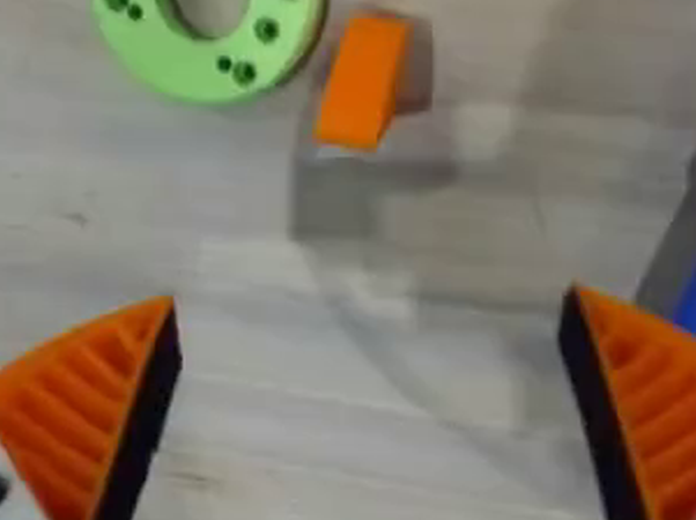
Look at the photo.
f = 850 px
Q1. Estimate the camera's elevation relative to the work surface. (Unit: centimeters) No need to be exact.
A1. Roughly 35 centimetres.

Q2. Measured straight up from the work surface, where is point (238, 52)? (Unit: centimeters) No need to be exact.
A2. Roughly 2 centimetres.

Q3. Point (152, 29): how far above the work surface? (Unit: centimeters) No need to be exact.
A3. Roughly 2 centimetres.

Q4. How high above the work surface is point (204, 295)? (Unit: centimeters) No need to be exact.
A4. Roughly 0 centimetres.

